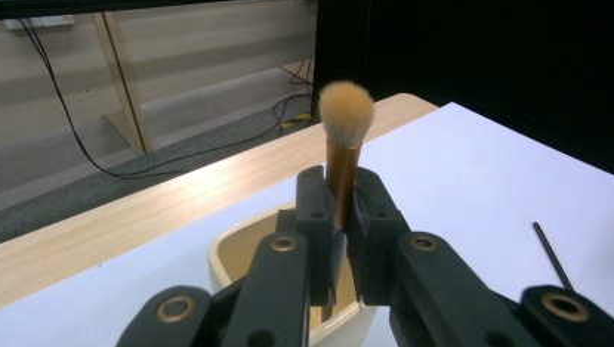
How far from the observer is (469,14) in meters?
1.00

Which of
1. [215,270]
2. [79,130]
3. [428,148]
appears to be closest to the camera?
[215,270]

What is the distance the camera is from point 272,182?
0.41 metres

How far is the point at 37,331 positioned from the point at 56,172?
1286 mm

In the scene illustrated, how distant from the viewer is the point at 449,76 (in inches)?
44.78

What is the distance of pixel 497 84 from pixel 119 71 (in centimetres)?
131.6

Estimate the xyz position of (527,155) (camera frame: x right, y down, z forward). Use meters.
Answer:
(0.332, -0.027, 0.482)

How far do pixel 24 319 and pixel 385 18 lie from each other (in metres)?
1.37

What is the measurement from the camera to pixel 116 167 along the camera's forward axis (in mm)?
1380

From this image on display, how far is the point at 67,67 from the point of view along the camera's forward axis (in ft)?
3.45

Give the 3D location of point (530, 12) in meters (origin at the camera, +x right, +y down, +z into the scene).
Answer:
(0.612, -0.442, 0.873)

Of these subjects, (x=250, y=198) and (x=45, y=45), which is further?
(x=45, y=45)

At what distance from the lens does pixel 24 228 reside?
3.639 feet

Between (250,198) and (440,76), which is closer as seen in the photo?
(250,198)

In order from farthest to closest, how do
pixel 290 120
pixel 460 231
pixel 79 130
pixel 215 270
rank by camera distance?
pixel 290 120 → pixel 79 130 → pixel 460 231 → pixel 215 270

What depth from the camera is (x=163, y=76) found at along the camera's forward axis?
1303mm

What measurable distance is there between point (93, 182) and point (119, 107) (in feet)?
1.09

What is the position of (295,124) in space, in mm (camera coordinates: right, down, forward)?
(-67, -275, 1803)

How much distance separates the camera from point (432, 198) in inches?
15.42

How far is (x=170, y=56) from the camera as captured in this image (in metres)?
1.28

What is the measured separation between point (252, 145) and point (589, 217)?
138.2cm

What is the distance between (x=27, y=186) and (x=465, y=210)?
4.859 ft

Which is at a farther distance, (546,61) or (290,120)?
(290,120)
